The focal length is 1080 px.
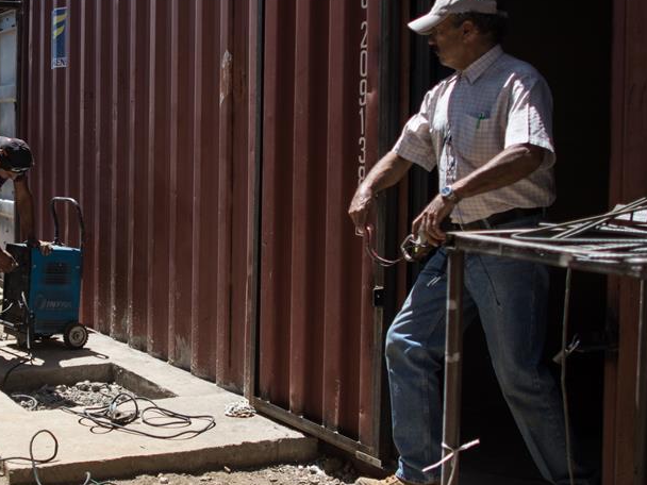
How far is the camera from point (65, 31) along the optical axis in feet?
29.3

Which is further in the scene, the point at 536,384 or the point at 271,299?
the point at 271,299

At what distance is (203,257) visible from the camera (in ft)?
22.2

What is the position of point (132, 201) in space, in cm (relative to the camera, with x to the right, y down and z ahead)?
(-139, -30, 780)

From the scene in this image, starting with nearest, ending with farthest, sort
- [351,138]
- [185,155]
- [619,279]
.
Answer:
1. [619,279]
2. [351,138]
3. [185,155]

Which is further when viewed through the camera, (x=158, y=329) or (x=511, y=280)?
(x=158, y=329)

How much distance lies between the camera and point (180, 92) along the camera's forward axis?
7075 mm

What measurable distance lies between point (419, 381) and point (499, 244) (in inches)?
57.3

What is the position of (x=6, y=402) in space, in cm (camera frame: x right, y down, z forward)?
(-179, 91, 606)

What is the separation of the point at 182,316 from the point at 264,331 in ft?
4.48

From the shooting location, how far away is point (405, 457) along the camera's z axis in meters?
4.39

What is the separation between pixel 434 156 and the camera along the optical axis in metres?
4.37

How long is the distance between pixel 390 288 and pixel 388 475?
861mm

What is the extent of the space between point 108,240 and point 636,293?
17.3ft

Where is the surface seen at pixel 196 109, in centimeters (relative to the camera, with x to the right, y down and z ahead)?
(-81, -85, 685)

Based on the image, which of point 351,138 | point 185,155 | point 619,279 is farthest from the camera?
point 185,155

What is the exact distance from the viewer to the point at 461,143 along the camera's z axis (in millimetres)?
4121

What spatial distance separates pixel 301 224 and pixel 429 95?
1.32m

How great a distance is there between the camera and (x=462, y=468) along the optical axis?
16.2 feet

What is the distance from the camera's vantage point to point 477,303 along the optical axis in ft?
13.5

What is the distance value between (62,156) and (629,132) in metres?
6.25

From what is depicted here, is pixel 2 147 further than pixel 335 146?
Yes

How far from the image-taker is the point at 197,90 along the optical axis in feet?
22.4
